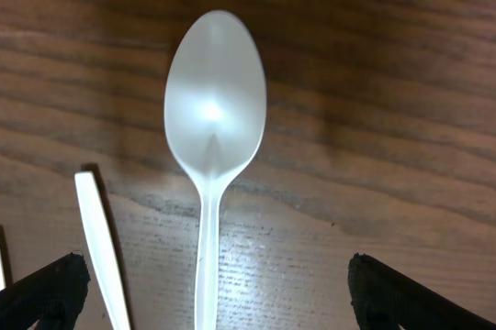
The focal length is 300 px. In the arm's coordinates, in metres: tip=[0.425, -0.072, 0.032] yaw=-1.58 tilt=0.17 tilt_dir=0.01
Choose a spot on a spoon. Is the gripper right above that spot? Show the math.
Spoon: pixel (215, 88)
Spot straight below the gripper: (212, 215)
Error right in the picture ≈ -0.001 m
Error up in the picture ≈ 0.055 m
Picture right, in the arm's axes = (cos(yaw), sin(yaw)) = (cos(-1.58), sin(-1.58)) = (-0.009, -1.000)
Picture up, in the arm's axes = (-sin(yaw), cos(yaw)) = (1.000, -0.009)
Move = error right * picture right + error up * picture up = -0.001 * (-0.009, -1.000) + 0.055 * (1.000, -0.009) = (0.055, 0.001) m
Goal = tip + move = (0.425, -0.072) + (0.055, 0.001) = (0.480, -0.071) m
Length of the move = sqrt(0.055^2 + 0.001^2) = 0.055 m
Lined up (within 0.02 m)? 0.055 >= 0.02, so no
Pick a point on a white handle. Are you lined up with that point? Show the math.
White handle: pixel (207, 261)
Spot straight below the gripper: (212, 215)
Error right in the picture ≈ -0.003 m
Error up in the picture ≈ -0.024 m
Picture right, in the arm's axes = (cos(yaw), sin(yaw)) = (cos(-1.58), sin(-1.58)) = (-0.009, -1.000)
Picture up, in the arm's axes = (-sin(yaw), cos(yaw)) = (1.000, -0.009)
Move = error right * picture right + error up * picture up = -0.003 * (-0.009, -1.000) + (-0.024) * (1.000, -0.009) = (-0.024, 0.003) m
Goal = tip + move = (0.425, -0.072) + (-0.024, 0.003) = (0.401, -0.069) m
Length of the move = sqrt((-0.024)^2 + 0.003^2) = 0.024 m
Lined up (within 0.02 m)? 0.024 >= 0.02, so no
